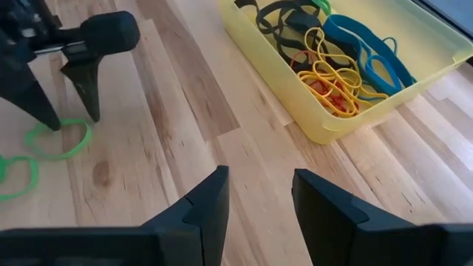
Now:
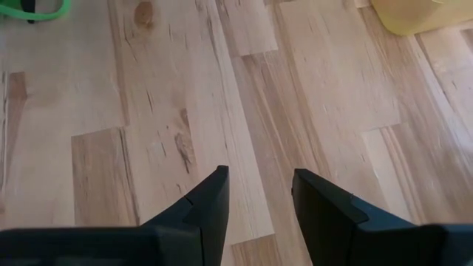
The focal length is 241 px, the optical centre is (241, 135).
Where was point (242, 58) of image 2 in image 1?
hidden
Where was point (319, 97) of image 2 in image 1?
[263, 220]
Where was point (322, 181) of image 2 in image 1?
on the gripper
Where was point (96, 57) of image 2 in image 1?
[60, 222]
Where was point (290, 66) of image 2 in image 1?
[233, 195]
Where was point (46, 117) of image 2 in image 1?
out of view
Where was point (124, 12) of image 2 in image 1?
[84, 172]
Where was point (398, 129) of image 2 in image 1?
hidden
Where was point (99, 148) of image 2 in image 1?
out of view
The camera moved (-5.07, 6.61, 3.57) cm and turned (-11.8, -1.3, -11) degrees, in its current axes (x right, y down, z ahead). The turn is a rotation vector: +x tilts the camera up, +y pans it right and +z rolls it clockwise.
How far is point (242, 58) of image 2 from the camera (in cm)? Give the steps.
In image 1: hidden, so can't triangulate
Depth ≈ 20.6 cm
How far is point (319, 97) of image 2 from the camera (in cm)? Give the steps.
In image 1: (263, 220)
Lens distortion: small
With the camera's turn undone = (263, 220) rotated by (11.8, 1.3, 11) degrees = (256, 171)
Disparity in y = 171 - 97 = 74 px
Pixels from centre = 171 - 135 = 36 px
Depth = (focal length · move down - pixels from centre · move ahead) / disparity = (241 · 6.61 - 36 · 3.57) / 74 = (1593.01 - 128.52) / 74 = 1464.49 / 74 = 19.8 cm
